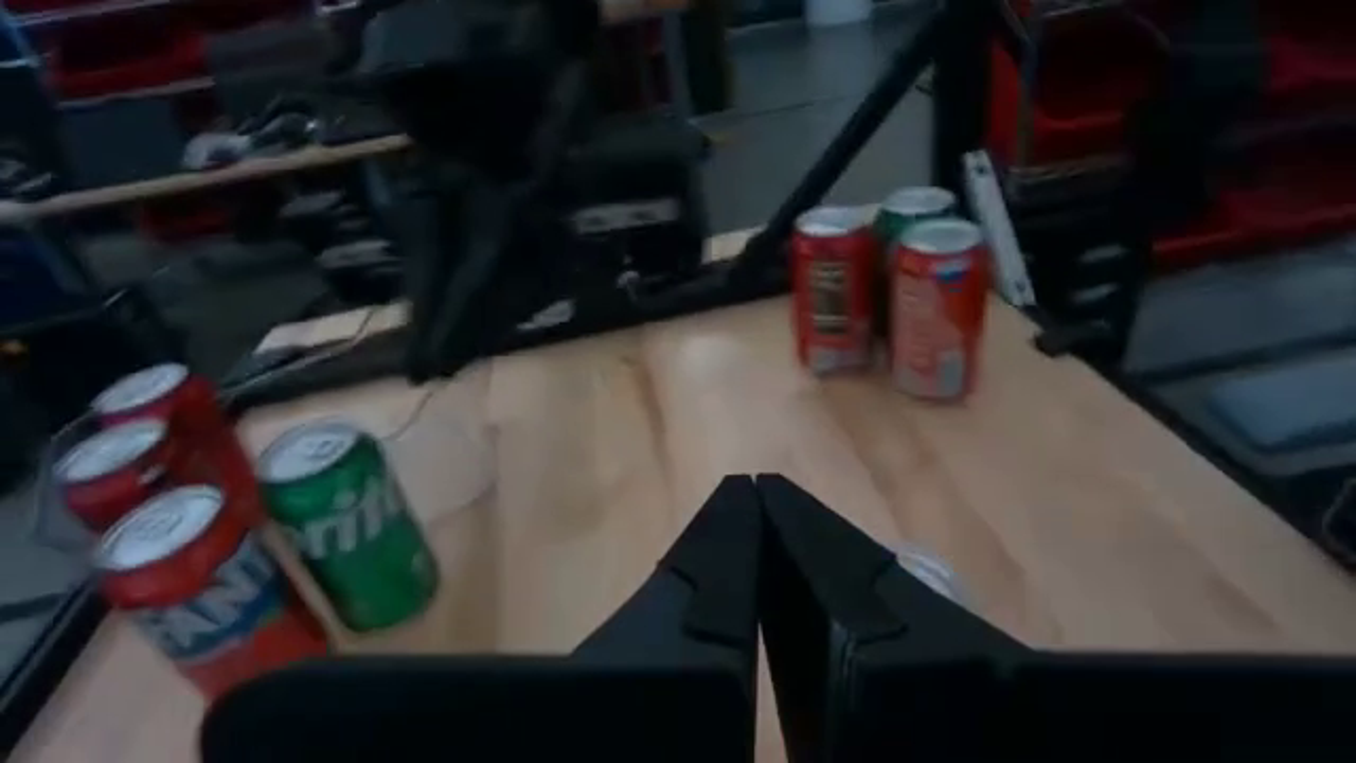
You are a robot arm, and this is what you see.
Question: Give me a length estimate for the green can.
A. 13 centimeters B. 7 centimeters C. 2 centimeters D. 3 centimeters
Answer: A.

